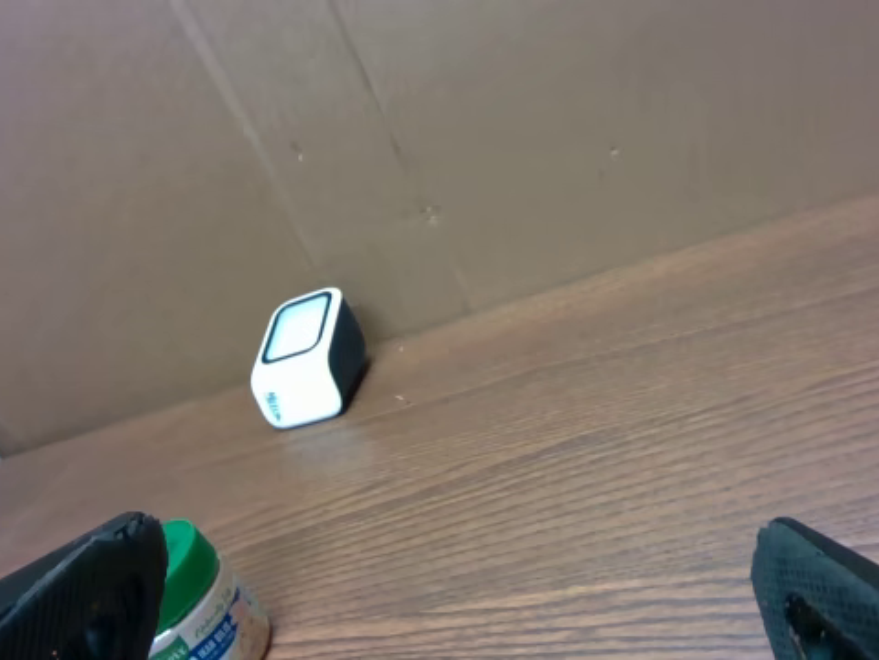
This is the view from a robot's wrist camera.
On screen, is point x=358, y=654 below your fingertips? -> yes
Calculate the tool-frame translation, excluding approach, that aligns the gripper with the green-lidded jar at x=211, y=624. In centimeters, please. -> 13.9 cm to the left, then 20.0 cm down
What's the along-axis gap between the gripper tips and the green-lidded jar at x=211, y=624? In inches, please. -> 5.7 in
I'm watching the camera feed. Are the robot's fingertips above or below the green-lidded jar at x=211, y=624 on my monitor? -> above
